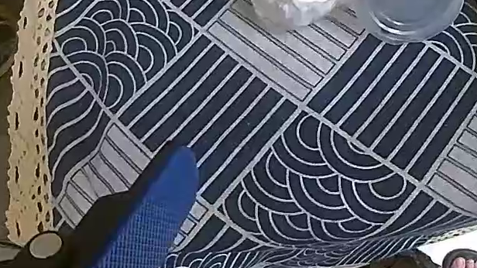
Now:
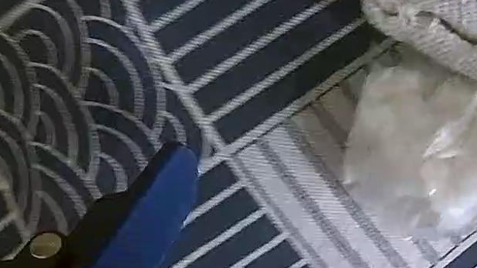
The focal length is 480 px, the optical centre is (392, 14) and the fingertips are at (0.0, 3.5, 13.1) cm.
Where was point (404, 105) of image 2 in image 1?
out of view
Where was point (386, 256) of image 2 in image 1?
[301, 62]
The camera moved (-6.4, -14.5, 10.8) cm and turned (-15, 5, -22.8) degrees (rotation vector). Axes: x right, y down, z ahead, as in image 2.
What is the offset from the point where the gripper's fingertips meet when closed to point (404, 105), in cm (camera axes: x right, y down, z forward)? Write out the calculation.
Same point in image 1: out of view, so can't triangulate
Depth ≈ 11.9 cm
Right of the camera = (x − centre x) × depth ÷ focal length = (404 − 392) × 11.9 ÷ 480 = 0.3 cm
Down from the camera = (y − centre y) × depth ÷ focal length = (105 − 14) × 11.9 ÷ 480 = 2.3 cm
Offset = (right, down, depth) − fingertips = (0.3, 2.3, 11.9) − (0.0, 3.5, 13.1) = (0.3, -1.2, -1.2) cm
Between the fingers? maybe
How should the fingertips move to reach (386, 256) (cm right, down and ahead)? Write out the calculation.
Same point in image 1: (301, 62)
Lens distortion: noticeable, but triangulation still works here
With the camera's turn undone = (301, 62) rotated by (15, -5, 22.8) degrees = (269, -111)
Parallax in y = -111 − 256 = -367 px
Pixels from centre = -111 − 14 = -125 px
Depth = (focal length × move down − pixels from centre × move ahead) ÷ parallax = (480 × (-14.5) − (-125) × 10.8) ÷ (-367) = (-6960 − (-1350)) ÷ (-367) = -5610 ÷ (-367) = 15.3 cm
Right of the camera ≈ -0.2 cm
Down from the camera ≈ 8.5 cm
Offset = (right, down, depth) − fingertips = (-0.2, 8.5, 15.3) − (0.0, 3.5, 13.1) = (-0.2, 5.0, 2.2) cm
Between the fingers? no
